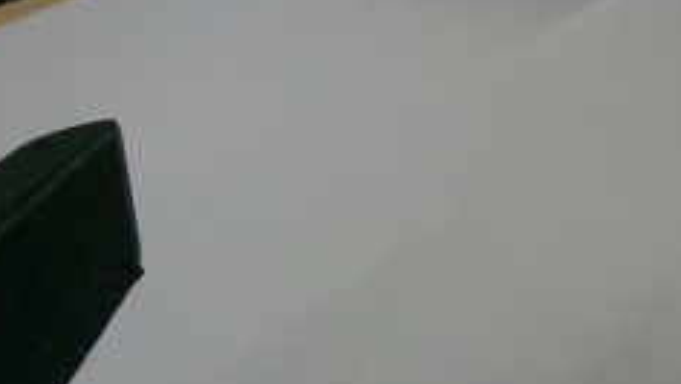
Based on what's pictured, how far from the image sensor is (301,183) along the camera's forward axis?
0.245m

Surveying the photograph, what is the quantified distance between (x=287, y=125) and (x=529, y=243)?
0.121 m

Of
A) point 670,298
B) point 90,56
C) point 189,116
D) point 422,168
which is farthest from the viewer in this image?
point 90,56

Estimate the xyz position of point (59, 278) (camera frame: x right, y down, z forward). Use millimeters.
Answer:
(-33, 10, 77)

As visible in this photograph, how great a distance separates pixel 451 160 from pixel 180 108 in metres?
0.136

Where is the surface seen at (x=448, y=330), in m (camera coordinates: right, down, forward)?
(0.032, 0.041, 0.183)

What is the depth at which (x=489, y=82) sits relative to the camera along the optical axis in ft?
0.896

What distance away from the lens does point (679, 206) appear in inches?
7.92

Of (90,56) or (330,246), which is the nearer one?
(330,246)

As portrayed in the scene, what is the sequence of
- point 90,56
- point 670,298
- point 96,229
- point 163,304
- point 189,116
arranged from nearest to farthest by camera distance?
point 96,229 < point 670,298 < point 163,304 < point 189,116 < point 90,56

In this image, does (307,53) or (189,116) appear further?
(307,53)

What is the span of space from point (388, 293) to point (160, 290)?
78 millimetres

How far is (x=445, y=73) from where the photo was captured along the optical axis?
28.4 centimetres

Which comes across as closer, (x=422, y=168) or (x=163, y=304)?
(x=163, y=304)

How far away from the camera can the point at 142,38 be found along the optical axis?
1.194 ft

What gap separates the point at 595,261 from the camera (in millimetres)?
191

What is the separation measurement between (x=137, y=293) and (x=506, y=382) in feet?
0.409

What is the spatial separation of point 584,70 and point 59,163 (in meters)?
0.240

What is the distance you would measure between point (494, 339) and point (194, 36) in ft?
0.830

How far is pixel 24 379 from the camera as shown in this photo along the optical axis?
2.82 inches

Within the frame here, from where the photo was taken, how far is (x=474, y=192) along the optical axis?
224 millimetres

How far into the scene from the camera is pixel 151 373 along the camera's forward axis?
0.192 metres

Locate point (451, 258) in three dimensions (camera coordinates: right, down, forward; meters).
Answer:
(0.037, 0.022, 0.203)
